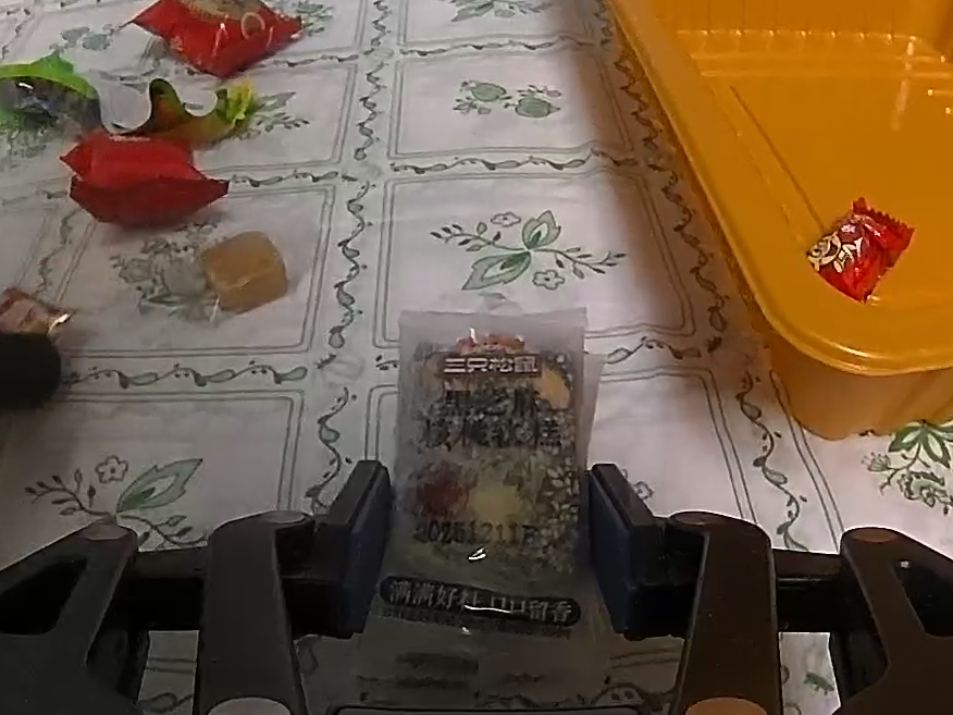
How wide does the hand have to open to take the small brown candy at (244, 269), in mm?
About 21 mm.
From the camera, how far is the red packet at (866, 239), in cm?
About 20.8 cm.
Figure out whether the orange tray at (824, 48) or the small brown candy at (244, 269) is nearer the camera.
The small brown candy.
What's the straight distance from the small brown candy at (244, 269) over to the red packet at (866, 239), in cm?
About 17.2 cm.
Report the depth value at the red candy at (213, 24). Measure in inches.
About 12.4 in.
